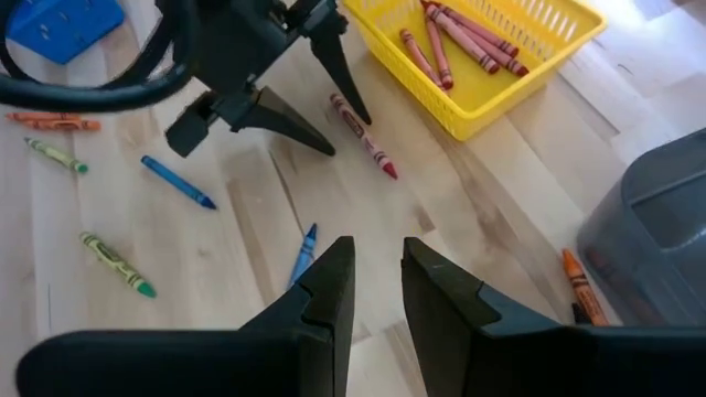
Pixel (102, 162) and pixel (460, 74): which is further from the camera?
[A] pixel (460, 74)
[B] pixel (102, 162)
Answer: [B]
For pixel (359, 285) and pixel (468, 378), which is farther from the camera?
[A] pixel (359, 285)
[B] pixel (468, 378)
Answer: [A]
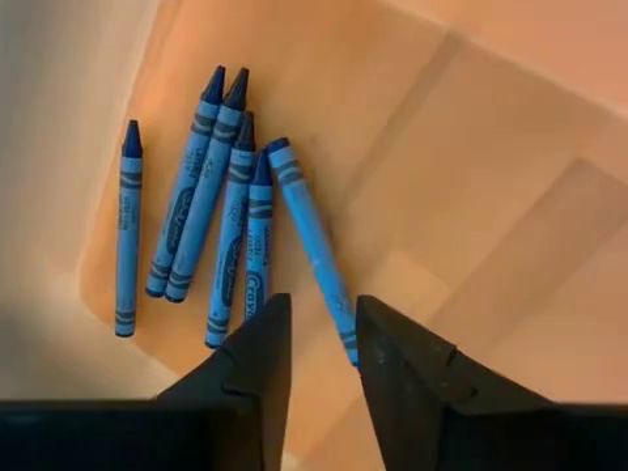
Pixel (339, 60) and pixel (219, 386): which is further from the camera?
[A] pixel (219, 386)
[B] pixel (339, 60)
Answer: [B]
For pixel (156, 237) and pixel (552, 332), which is farther from the camera?
[A] pixel (552, 332)
[B] pixel (156, 237)
Answer: [B]
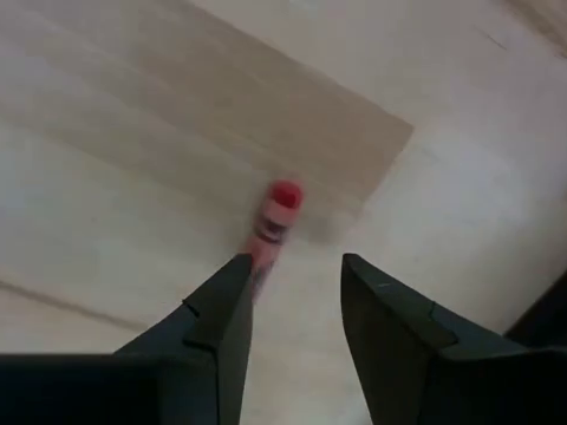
Pixel (235, 384) and pixel (154, 190): which is further from the camera?
[A] pixel (154, 190)
[B] pixel (235, 384)
Answer: [A]
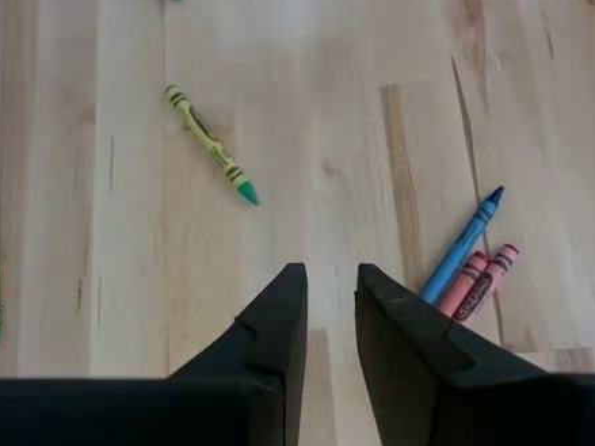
Pixel (42, 31) and pixel (281, 349): which is further from the camera?
[A] pixel (42, 31)
[B] pixel (281, 349)
Answer: [A]
